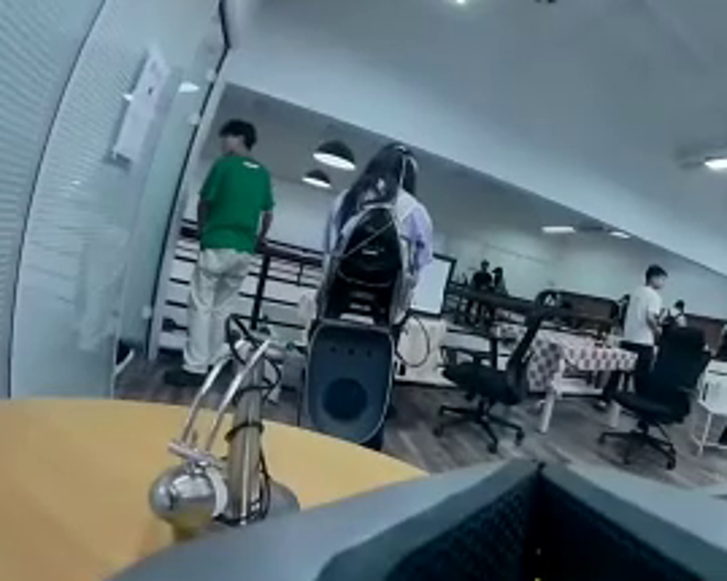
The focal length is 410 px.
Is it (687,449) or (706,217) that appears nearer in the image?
(687,449)

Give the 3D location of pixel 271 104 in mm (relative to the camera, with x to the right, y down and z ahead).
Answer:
(-837, -1526, 3433)

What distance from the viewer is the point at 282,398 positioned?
10.208 feet

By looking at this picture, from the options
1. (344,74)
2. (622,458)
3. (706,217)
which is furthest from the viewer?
(706,217)

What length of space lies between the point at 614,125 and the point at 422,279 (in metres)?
3.340

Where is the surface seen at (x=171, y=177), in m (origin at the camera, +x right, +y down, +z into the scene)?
(-1.328, -0.733, 2.847)

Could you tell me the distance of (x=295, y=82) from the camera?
3318 mm

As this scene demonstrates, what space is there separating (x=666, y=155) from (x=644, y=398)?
3.622 m

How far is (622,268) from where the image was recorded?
4606mm

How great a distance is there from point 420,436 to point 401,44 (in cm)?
329.2

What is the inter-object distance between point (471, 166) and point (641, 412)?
2.703m

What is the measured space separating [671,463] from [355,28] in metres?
4.500

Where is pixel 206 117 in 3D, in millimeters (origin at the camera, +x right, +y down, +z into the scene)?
(-1230, -1246, 3084)

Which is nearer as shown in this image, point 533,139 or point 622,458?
point 622,458

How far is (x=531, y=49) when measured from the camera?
358.5 centimetres

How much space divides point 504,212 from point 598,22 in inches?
111.89

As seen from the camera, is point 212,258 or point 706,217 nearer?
point 212,258

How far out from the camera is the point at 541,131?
384.5 centimetres

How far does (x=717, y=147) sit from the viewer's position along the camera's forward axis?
357.2 centimetres

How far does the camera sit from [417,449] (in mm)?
2520

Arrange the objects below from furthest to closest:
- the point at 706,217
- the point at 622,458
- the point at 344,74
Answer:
the point at 706,217 > the point at 344,74 > the point at 622,458

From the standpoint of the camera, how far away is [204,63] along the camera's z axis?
2566mm

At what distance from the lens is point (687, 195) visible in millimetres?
4357
